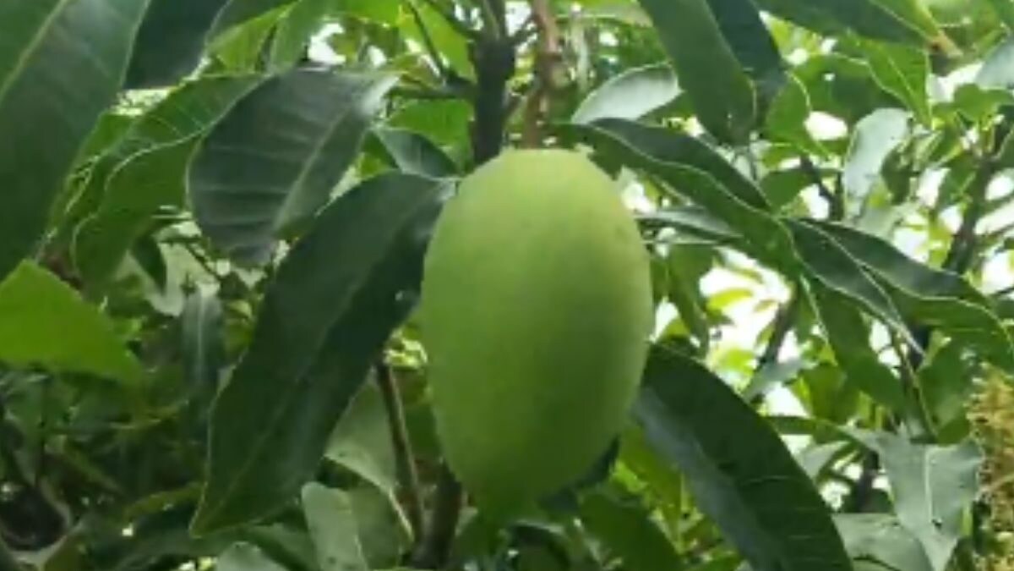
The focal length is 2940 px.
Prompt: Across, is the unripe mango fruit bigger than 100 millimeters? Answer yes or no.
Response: no

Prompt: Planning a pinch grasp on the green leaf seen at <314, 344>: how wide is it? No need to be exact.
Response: 40 millimeters

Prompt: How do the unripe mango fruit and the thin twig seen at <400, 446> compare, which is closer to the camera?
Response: the unripe mango fruit

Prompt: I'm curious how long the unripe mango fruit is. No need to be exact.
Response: 108 millimeters

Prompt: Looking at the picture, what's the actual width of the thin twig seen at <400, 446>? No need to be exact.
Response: 6 millimeters

